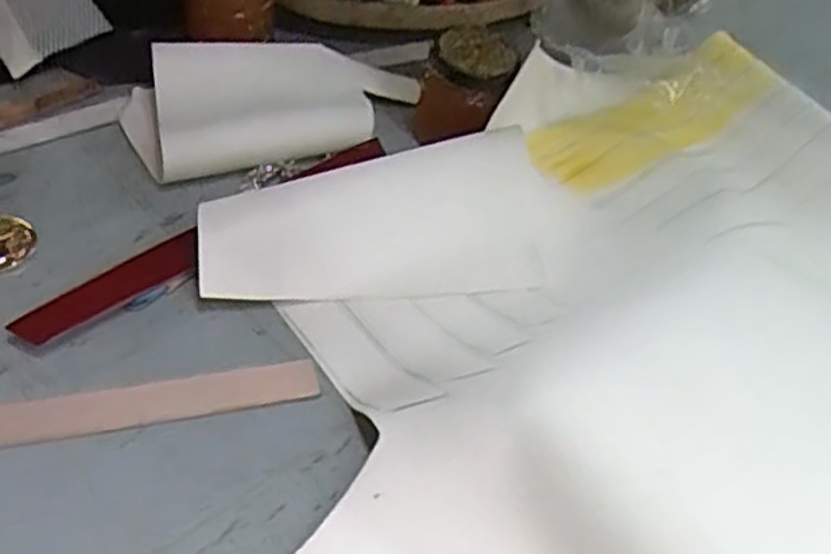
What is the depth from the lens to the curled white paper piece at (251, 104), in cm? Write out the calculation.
Edges: (126, 104), (414, 104)
Actual span parallel to the image plane: about 20.3 cm
Span in pixels = 414 - 126 = 288 px
Focal length: about 780 px
Distance = focal length * actual span / span in pixels = 780 * 20.3 / 288 = 55.0 cm
